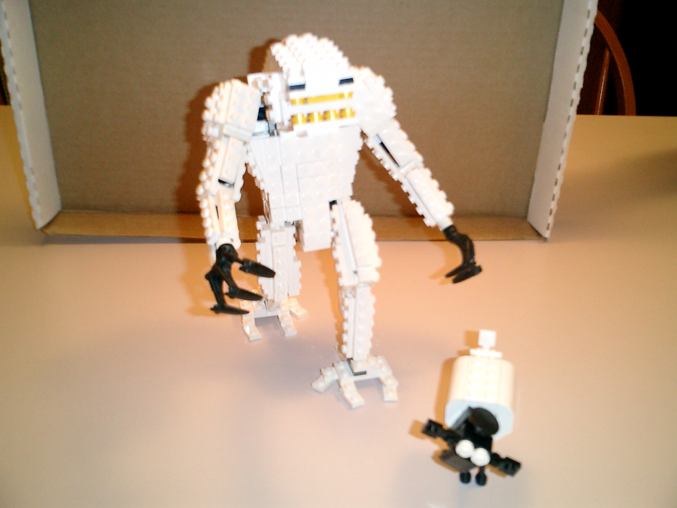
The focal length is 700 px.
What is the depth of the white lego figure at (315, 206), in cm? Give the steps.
Edges: (322, 37), (322, 392)
Real span ~ 20.0 cm
Span in pixels = 392 - 37 = 355 px
Distance from the camera = focal length * real span / span in pixels = 700 * 20.0 / 355 = 39.4 cm
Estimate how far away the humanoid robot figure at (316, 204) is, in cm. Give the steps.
Edges: (323, 37), (323, 391)
Real span ~ 19.9 cm
Span in pixels = 391 - 37 = 354 px
Distance from the camera = focal length * real span / span in pixels = 700 * 19.9 / 354 = 39.4 cm
